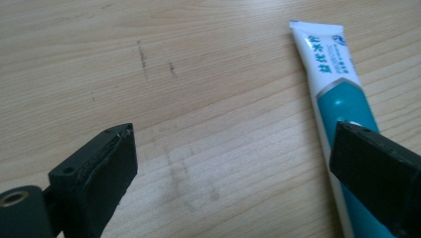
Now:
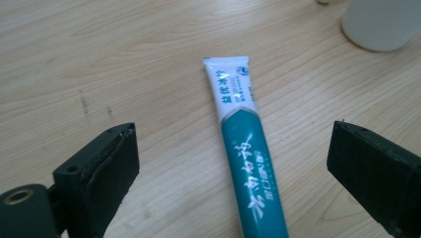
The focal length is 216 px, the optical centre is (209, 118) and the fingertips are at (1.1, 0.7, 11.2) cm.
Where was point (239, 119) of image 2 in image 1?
[343, 92]
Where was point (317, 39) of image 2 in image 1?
out of view
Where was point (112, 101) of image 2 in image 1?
[175, 57]
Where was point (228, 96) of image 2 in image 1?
[327, 65]
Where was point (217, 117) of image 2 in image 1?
[311, 89]
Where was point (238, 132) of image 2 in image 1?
[344, 107]
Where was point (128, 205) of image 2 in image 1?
[191, 181]
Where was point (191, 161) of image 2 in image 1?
[271, 138]
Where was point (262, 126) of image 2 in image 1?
[369, 106]
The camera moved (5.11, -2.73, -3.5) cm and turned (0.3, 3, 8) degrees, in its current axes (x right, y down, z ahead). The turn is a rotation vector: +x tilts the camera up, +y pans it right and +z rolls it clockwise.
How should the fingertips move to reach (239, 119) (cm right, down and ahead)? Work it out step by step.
In image 1: (343, 92)
Lens distortion: small
Without the rotation = (343, 92) rotated by (-0.3, -3, -8) degrees = (323, 77)
Shift in x = 323 - 239 = 84 px
Pixels from centre = 323 - 209 = 114 px
Depth = (focal length × move right - pixels from centre × move ahead) / shift = (216 × 5.11 - 114 × (-3.5)) / 84 = (1103.76 - (-399)) / 84 = 1502.76 / 84 = 17.9 cm
Right of the camera = (x - centre x) × depth / focal length = (239 - 209) × 17.9 / 216 = 2.5 cm
Down from the camera = (y - centre y) × depth / focal length = (119 - 118) × 17.9 / 216 = 0.1 cm
Offset = (right, down, depth) - fingertips = (2.5, 0.1, 17.9) - (1.1, 0.7, 11.2) = (1.4, -0.6, 6.7) cm
Between the fingers? no
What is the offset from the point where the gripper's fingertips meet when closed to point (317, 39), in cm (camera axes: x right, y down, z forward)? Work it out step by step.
In image 1: out of view, so can't triangulate
Estimated depth ≈ 23.4 cm
Right of the camera ≈ 11.8 cm
Down from the camera ≈ -8.7 cm
Offset = (right, down, depth) - fingertips = (11.8, -8.7, 23.4) - (1.1, 0.7, 11.2) = (10.7, -9.4, 12.2) cm
Between the fingers? no
